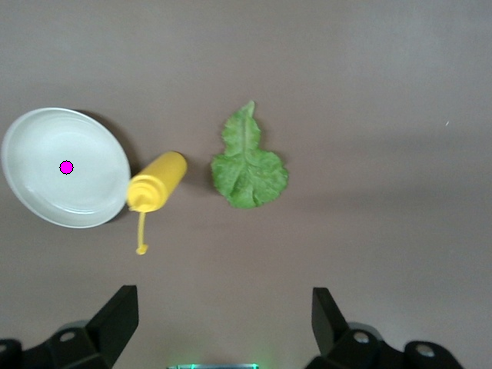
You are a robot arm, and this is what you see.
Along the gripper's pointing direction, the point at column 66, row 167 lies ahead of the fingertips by 336mm.
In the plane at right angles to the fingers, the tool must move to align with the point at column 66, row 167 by 286mm left and 51mm up.
